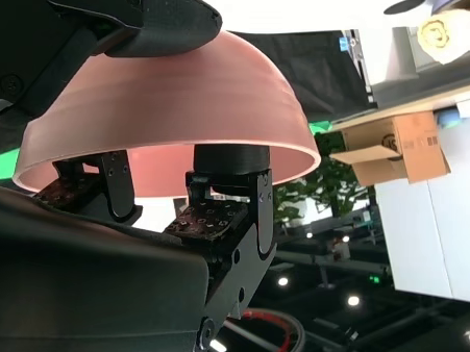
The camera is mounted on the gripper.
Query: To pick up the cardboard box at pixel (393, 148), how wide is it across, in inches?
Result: Best guess: 17 inches.
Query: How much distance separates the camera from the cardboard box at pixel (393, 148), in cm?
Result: Roughly 192 centimeters.
